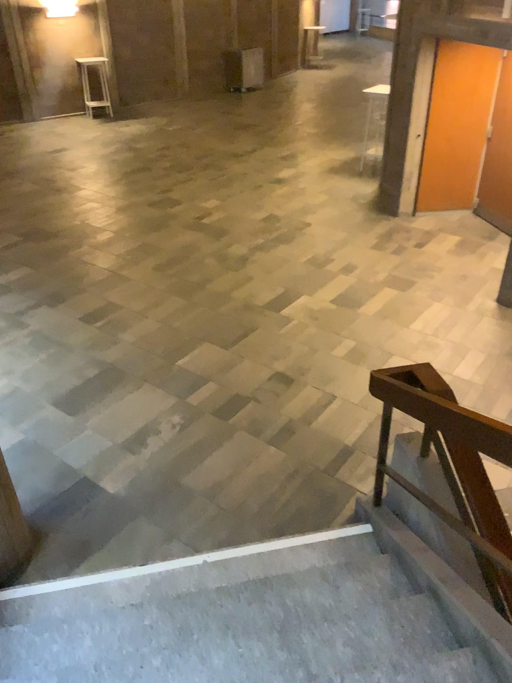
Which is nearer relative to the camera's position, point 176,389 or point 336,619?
point 336,619

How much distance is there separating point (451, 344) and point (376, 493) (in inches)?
85.8

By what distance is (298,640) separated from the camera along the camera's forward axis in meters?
2.21

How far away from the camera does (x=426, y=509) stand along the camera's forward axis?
2838 mm

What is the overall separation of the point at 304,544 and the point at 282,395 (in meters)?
1.43

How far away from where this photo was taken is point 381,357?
4.61 m

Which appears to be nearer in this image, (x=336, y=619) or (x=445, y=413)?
(x=445, y=413)

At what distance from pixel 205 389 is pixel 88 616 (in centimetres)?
201

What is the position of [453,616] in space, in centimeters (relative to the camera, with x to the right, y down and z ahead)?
(78, 111, 224)

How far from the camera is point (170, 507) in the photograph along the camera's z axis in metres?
3.32

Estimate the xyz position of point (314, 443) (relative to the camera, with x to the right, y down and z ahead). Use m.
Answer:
(0.40, 0.73, 3.80)

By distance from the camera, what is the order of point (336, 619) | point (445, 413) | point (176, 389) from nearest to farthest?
point (445, 413) → point (336, 619) → point (176, 389)

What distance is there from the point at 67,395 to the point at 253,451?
152 cm

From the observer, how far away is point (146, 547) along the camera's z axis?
305cm

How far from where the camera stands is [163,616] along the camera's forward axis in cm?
245

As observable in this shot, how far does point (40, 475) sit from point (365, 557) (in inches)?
80.9

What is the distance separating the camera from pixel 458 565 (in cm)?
254

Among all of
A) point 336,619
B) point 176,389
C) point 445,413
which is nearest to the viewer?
point 445,413

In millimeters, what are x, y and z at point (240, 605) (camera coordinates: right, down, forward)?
(-65, 1191, 2486)

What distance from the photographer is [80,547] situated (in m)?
3.07

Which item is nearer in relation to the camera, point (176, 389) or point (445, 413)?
point (445, 413)

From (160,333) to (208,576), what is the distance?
2.59m

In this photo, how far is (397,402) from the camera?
2486 millimetres
